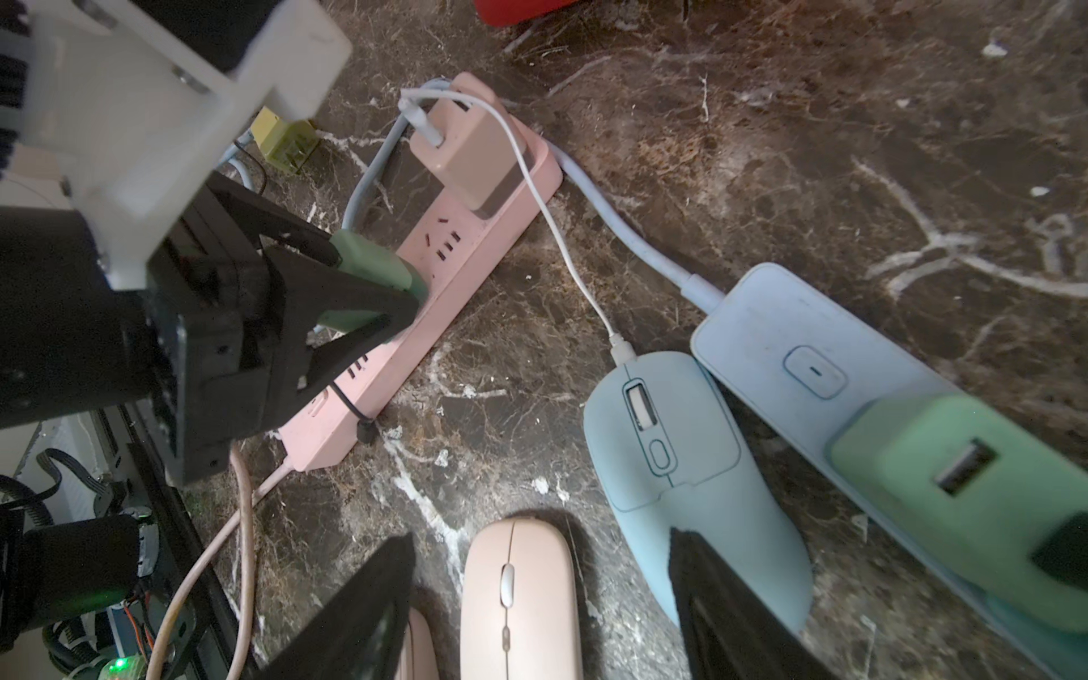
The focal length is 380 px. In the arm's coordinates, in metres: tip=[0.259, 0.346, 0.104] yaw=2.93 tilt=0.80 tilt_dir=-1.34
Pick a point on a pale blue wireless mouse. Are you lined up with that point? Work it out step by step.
Pale blue wireless mouse: pixel (678, 460)
Spot straight below the gripper: (607, 511)
Offset right in the picture ≈ 0.029 m
Offset up in the picture ≈ 0.019 m
Picture right, in the arm's axes = (cos(yaw), sin(yaw)) = (cos(2.93), sin(2.93)) = (-0.978, 0.210)
Picture up, in the arm's axes = (-sin(yaw), cos(yaw)) = (-0.210, -0.978)
Move = offset right × picture right + offset up × picture up = 0.029 × (-0.978, 0.210) + 0.019 × (-0.210, -0.978) = (-0.032, -0.012) m
Goal = tip + move = (0.259, 0.346) + (-0.032, -0.012) = (0.227, 0.334) m
Distance to move = √((-0.032)² + (-0.012)²) = 0.034 m
Lined up (within 0.02 m)? 0.034 ≥ 0.02, so no
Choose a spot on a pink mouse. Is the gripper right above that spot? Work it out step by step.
Pink mouse: pixel (521, 595)
Spot straight below the gripper: (607, 511)
Offset right in the picture ≈ -0.041 m
Offset up in the picture ≈ -0.036 m
Picture right, in the arm's axes = (cos(yaw), sin(yaw)) = (cos(2.93), sin(2.93)) = (-0.978, 0.210)
Picture up, in the arm's axes = (-sin(yaw), cos(yaw)) = (-0.210, -0.978)
Move = offset right × picture right + offset up × picture up = -0.041 × (-0.978, 0.210) + (-0.036) × (-0.210, -0.978) = (0.048, 0.027) m
Goal = tip + move = (0.259, 0.346) + (0.048, 0.027) = (0.307, 0.373) m
Distance to move = √(0.048² + 0.027²) = 0.055 m
Lined up (within 0.02 m)? 0.055 ≥ 0.02, so no
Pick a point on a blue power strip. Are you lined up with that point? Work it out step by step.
Blue power strip: pixel (824, 377)
Spot straight below the gripper: (607, 511)
Offset right in the picture ≈ 0.078 m
Offset up in the picture ≈ 0.045 m
Picture right, in the arm's axes = (cos(yaw), sin(yaw)) = (cos(2.93), sin(2.93)) = (-0.978, 0.210)
Picture up, in the arm's axes = (-sin(yaw), cos(yaw)) = (-0.210, -0.978)
Move = offset right × picture right + offset up × picture up = 0.078 × (-0.978, 0.210) + 0.045 × (-0.210, -0.978) = (-0.086, -0.028) m
Goal = tip + move = (0.259, 0.346) + (-0.086, -0.028) = (0.173, 0.318) m
Distance to move = √((-0.086)² + (-0.028)²) = 0.090 m
Lined up (within 0.02 m)? 0.090 ≥ 0.02, so no
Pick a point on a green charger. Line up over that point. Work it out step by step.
Green charger: pixel (953, 471)
Spot straight below the gripper: (607, 511)
Offset right in the picture ≈ 0.088 m
Offset up in the picture ≈ 0.021 m
Picture right, in the arm's axes = (cos(yaw), sin(yaw)) = (cos(2.93), sin(2.93)) = (-0.978, 0.210)
Picture up, in the arm's axes = (-sin(yaw), cos(yaw)) = (-0.210, -0.978)
Move = offset right × picture right + offset up × picture up = 0.088 × (-0.978, 0.210) + 0.021 × (-0.210, -0.978) = (-0.090, -0.002) m
Goal = tip + move = (0.259, 0.346) + (-0.090, -0.002) = (0.169, 0.344) m
Distance to move = √((-0.090)² + (-0.002)²) = 0.090 m
Lined up already (within 0.02 m)? 0.090 ≥ 0.02, so no
